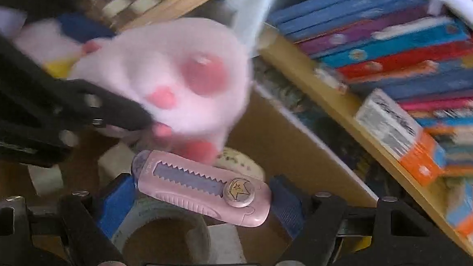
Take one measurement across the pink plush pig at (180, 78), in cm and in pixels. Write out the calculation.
Real size ≈ 8.4 cm
Opposite edges: (112, 38), (241, 115)
Apparent size = √((241 - 112)² + (115 - 38)²) = 150 px
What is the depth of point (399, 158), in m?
0.336
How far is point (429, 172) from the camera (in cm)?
30.7
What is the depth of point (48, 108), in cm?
10.5
